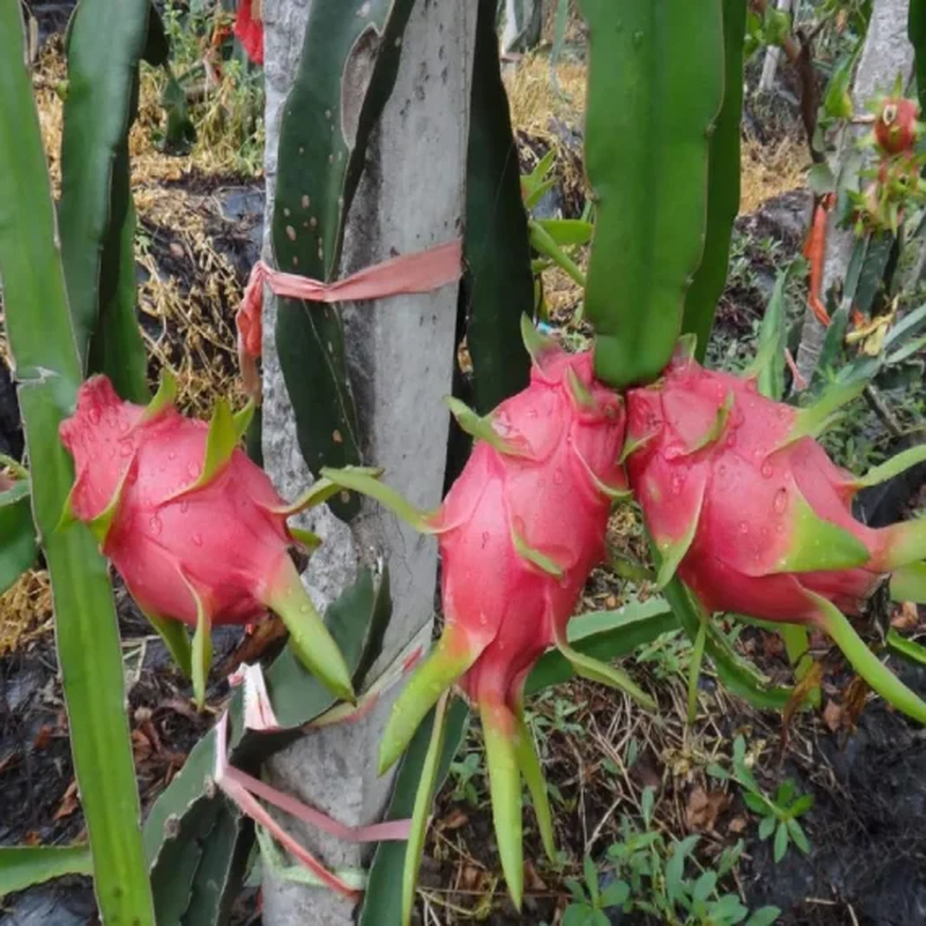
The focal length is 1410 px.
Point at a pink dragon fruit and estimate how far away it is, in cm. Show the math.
Pixel: (515, 569)
Opposite edges: (515, 900), (554, 350)
Span in the image = √((554 - 515)² + (900 - 350)²) = 551 px
Actual span ≈ 17.0 cm
Distance from the camera = focal length · actual span / span in the image = 1410 · 17.0 / 551 = 43.5 cm
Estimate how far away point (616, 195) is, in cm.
44.5
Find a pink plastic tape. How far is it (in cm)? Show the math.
Pixel: (340, 291)
Opposite edges: (237, 327), (462, 252)
Span in the image = √((462 - 237)² + (327 - 252)²) = 237 px
Actual span ≈ 8.6 cm
Distance from the camera = focal length · actual span / span in the image = 1410 · 8.6 / 237 = 51.2 cm
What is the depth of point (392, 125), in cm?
49.5
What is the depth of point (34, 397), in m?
0.48
